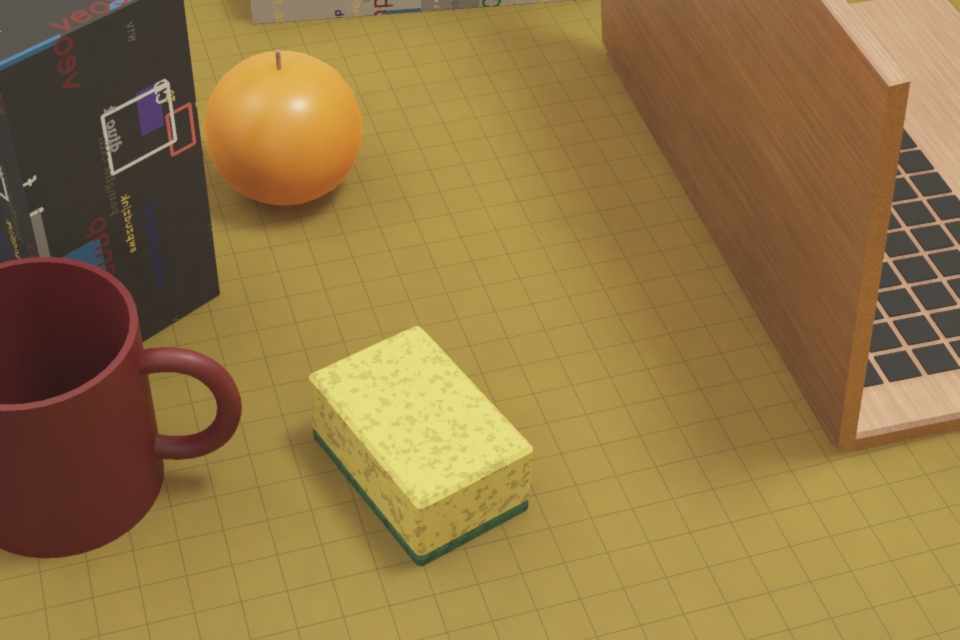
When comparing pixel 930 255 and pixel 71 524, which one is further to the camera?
pixel 930 255

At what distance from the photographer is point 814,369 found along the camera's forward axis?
665mm

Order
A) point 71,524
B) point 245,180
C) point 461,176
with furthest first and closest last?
point 461,176, point 245,180, point 71,524

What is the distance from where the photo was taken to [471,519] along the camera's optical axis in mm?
617

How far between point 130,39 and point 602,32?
34.1cm

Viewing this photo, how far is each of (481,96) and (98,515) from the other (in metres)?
0.348

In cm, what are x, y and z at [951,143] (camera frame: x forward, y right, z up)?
(80.9, 24.9, 9.3)

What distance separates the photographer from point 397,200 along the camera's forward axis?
78.2 centimetres

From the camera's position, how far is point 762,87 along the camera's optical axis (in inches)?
25.22

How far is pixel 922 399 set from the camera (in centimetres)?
67.6

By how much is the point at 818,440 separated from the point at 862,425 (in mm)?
21

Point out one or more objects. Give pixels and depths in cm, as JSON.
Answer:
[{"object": "sponge", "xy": [420, 444], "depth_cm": 61.2}]

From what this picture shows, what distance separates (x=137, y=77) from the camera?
24.27 inches

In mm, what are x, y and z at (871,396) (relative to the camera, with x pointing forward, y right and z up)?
(676, 173, -34)

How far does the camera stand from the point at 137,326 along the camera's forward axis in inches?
23.13

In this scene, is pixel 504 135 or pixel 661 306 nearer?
pixel 661 306

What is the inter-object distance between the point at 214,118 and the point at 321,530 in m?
0.223

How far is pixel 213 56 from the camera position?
0.867 meters
